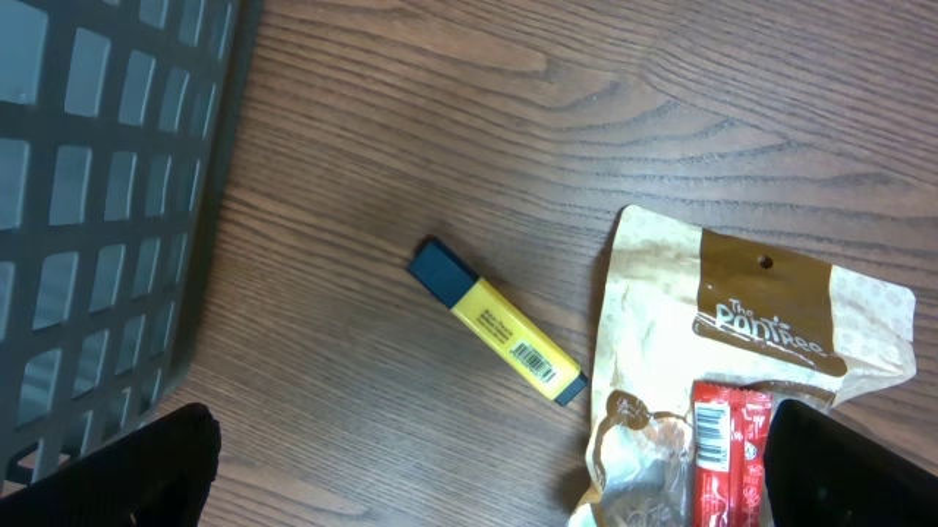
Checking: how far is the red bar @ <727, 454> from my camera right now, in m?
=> 0.229
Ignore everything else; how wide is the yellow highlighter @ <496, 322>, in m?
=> 0.024
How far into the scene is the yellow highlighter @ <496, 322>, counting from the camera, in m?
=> 0.254
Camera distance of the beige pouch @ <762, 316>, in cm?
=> 22.8
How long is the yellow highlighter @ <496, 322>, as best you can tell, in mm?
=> 116
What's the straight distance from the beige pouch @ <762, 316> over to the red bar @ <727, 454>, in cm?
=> 6.9
